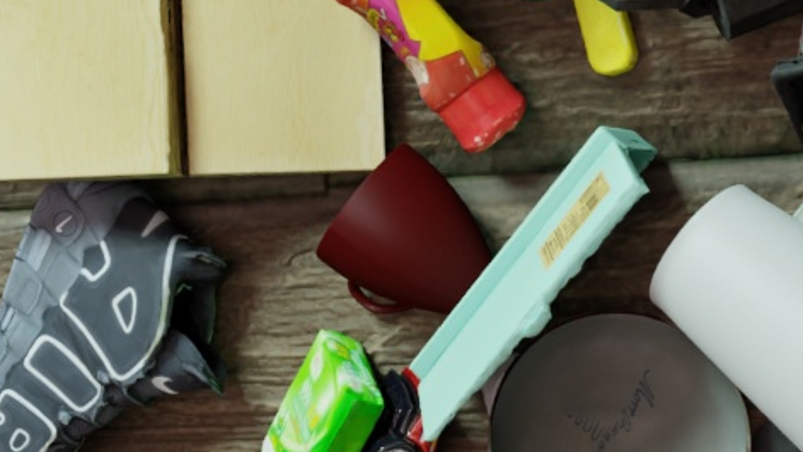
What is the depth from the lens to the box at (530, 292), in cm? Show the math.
Edges: (652, 146), (420, 441)
Actual size parallel to the image plane: about 21.2 cm
Size in the image = sqrt((652 - 420)^2 + (441 - 146)^2) = 375 px
Focal length: about 1560 px
Distance from the camera = focal length * actual size / size in the image = 1560 * 21.2 / 375 = 88.2 cm
